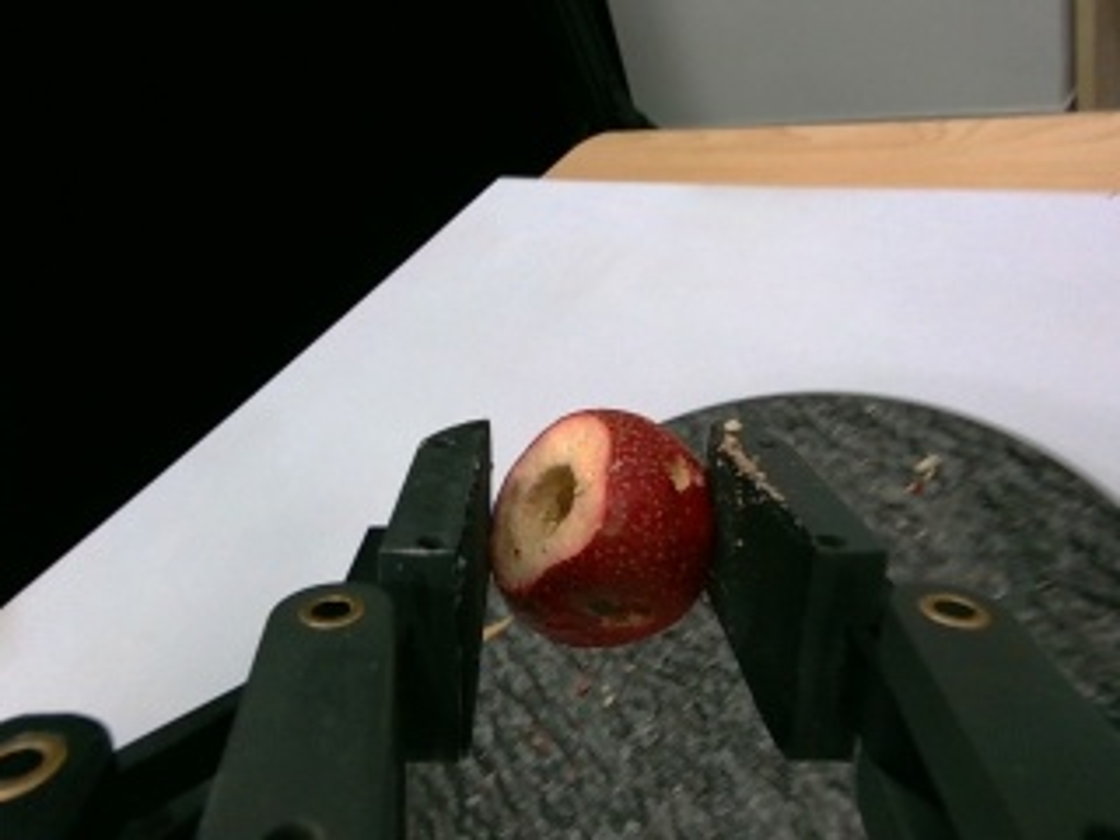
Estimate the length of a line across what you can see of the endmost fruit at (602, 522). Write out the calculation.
Physical span ~ 2.9 cm
Endpoints: (602, 411), (602, 645)
Span in pixels = 645 - 411 = 234 px
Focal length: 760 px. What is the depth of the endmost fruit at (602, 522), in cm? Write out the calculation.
Distance = focal length * physical span / span in pixels = 760 * 2.9 / 234 = 9.4 cm
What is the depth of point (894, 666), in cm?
6.4
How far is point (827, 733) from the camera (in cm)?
7.6
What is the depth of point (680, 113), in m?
1.433
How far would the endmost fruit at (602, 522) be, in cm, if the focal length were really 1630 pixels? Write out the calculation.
Distance = focal length * physical span / span in pixels = 1630 * 2.9 / 234 = 20.2 cm
